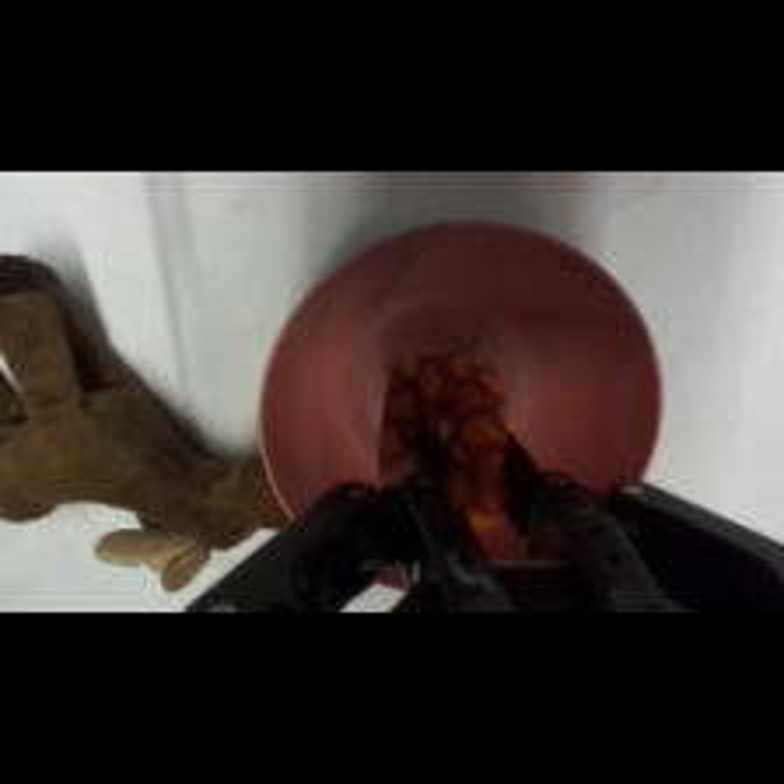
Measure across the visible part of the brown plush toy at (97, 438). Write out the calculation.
Real size ≈ 9.5 cm
Opposite edges: (25, 519), (145, 386)
Size in pixels = √((145 − 25)² + (519 − 386)²) = 179 px
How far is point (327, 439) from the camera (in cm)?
22.9
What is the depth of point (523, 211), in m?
0.217
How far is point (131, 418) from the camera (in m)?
0.216
